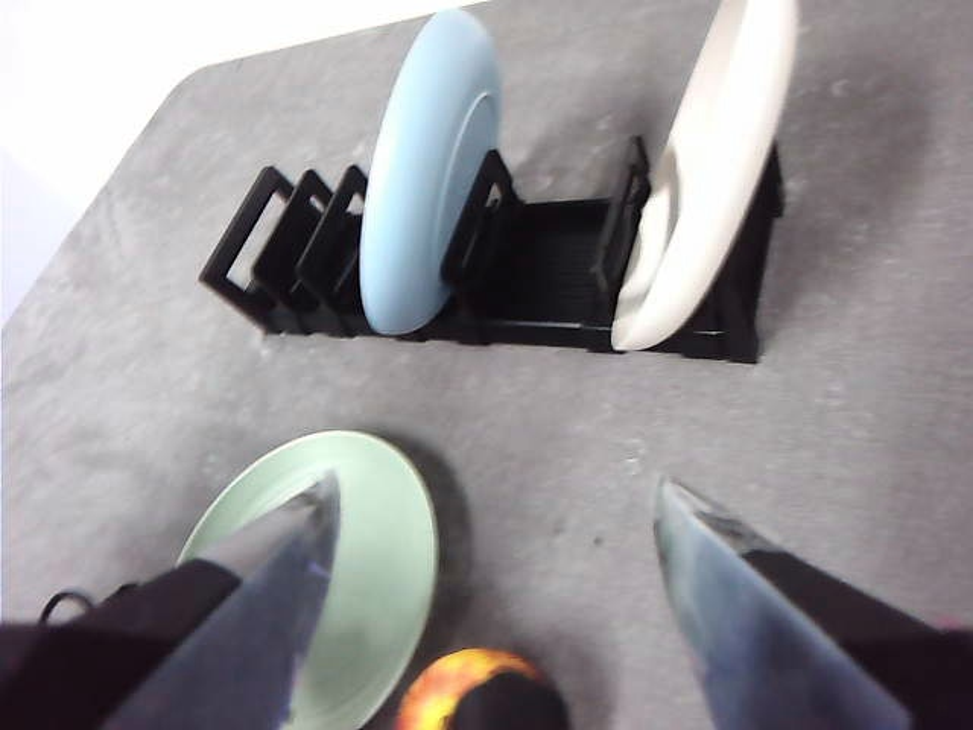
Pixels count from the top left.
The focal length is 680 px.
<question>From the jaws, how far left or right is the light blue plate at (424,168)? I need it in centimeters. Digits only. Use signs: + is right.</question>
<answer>-4</answer>
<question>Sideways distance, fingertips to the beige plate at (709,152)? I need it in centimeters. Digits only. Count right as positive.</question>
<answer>8</answer>
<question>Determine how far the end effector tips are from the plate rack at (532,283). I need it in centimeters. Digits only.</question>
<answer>36</answer>
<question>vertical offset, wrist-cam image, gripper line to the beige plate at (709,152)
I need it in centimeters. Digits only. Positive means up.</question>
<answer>5</answer>
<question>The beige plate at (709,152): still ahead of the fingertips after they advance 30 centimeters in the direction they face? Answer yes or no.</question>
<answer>No.</answer>
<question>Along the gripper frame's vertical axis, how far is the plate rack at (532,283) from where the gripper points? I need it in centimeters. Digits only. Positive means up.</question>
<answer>-5</answer>
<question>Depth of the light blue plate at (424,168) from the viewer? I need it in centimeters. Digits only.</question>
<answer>34</answer>
